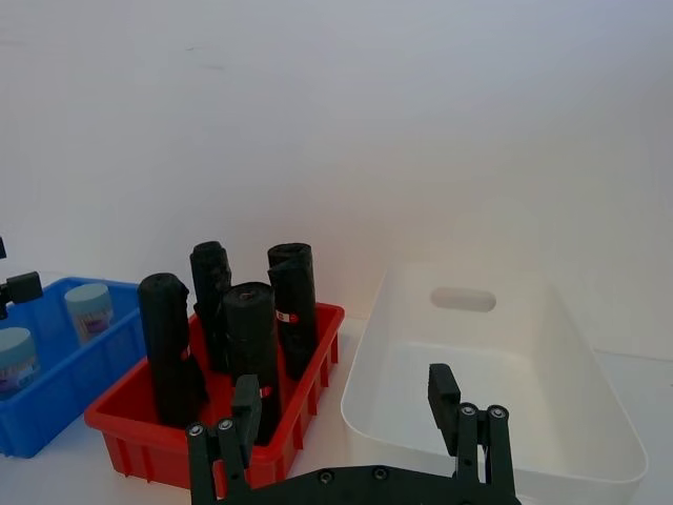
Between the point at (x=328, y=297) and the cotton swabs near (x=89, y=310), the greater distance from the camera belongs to the point at (x=328, y=297).
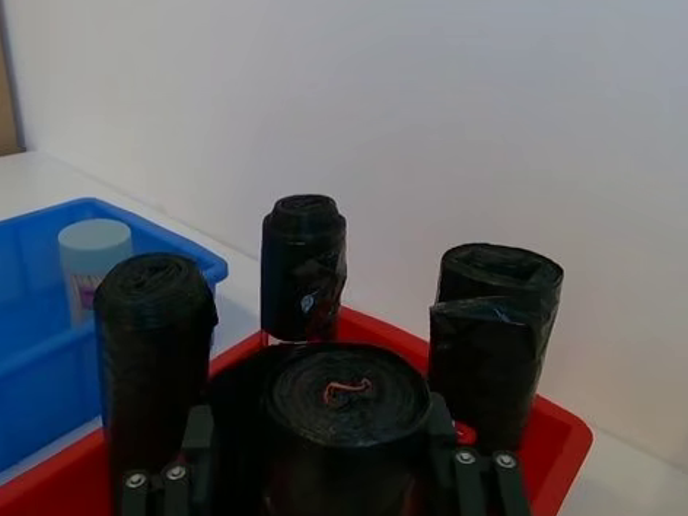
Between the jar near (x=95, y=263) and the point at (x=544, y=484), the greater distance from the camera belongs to the jar near (x=95, y=263).
